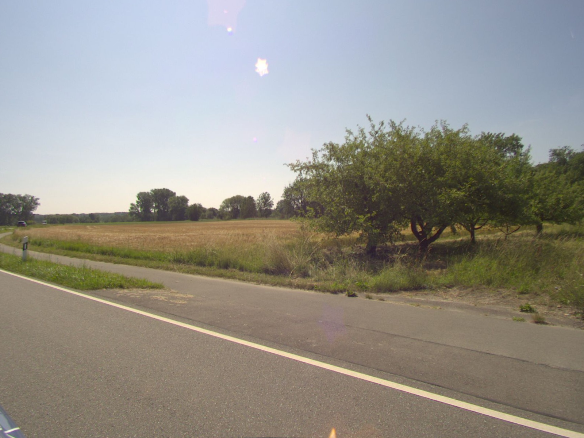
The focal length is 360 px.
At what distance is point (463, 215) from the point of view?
12218mm

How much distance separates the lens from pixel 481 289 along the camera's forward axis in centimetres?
887

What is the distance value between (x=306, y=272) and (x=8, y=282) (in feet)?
26.1

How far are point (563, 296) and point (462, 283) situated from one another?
2218 millimetres

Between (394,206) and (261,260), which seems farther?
(394,206)

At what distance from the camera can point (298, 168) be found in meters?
14.9

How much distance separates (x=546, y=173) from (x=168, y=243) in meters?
23.7

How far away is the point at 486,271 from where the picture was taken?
31.7 ft

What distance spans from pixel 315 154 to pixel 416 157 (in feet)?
12.5

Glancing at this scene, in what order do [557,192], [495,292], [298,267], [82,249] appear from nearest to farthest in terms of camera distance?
[495,292]
[298,267]
[82,249]
[557,192]

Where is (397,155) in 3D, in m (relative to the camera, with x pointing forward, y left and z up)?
(13.93, -3.95, 2.33)

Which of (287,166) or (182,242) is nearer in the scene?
(287,166)

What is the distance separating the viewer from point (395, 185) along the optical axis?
43.9 ft

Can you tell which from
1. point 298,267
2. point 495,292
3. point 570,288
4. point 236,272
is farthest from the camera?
point 236,272

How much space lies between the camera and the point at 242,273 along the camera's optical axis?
11706 millimetres

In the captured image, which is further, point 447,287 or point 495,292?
point 447,287

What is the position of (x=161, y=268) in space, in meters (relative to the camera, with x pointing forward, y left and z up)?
(13.04, 4.77, -1.77)

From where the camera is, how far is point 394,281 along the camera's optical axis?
29.3ft

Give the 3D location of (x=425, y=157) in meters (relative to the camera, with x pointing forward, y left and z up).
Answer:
(13.52, -4.82, 2.16)

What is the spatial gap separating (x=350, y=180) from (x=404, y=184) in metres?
1.86

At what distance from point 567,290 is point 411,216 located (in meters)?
5.47

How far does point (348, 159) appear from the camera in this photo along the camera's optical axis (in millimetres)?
13504

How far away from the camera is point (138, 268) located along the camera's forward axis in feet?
45.3
